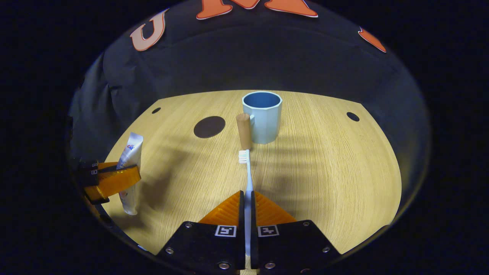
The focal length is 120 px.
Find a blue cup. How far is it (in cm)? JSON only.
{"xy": [264, 118], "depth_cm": 21.3}
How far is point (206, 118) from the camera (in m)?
0.36
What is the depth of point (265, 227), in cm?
6.5
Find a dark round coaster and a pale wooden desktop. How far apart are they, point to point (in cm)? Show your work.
Dark round coaster: at (209, 127), depth ≈ 33.1 cm
Pale wooden desktop: at (324, 183), depth ≈ 18.8 cm
Offset across the image ≈ 28.8 cm
Depth offset = 33.1 - 18.8 = 14.3 cm
Straight-line distance = √(offset across the image² + depth offset²) = √(28.8² + 14.3²) = 32.2 cm
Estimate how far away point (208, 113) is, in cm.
38.0
